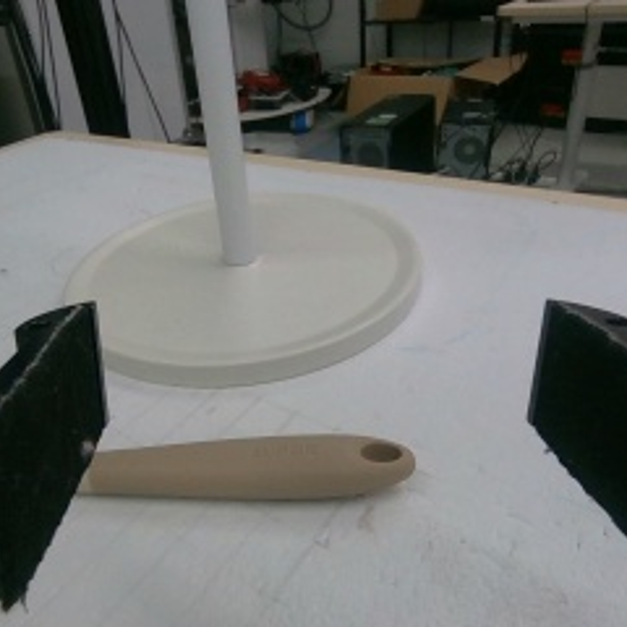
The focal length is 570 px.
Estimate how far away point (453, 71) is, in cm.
257.9
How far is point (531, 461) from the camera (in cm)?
20.4
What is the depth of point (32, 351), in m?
0.08
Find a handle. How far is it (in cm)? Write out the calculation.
Position in the image: (291, 466)
Opposite edges: (246, 440), (246, 497)
Span in pixels = 497 - 440 = 57 px
True span ~ 2.0 cm
Distance from the camera = focal length * true span / span in pixels = 570 * 2.0 / 57 = 20.0 cm
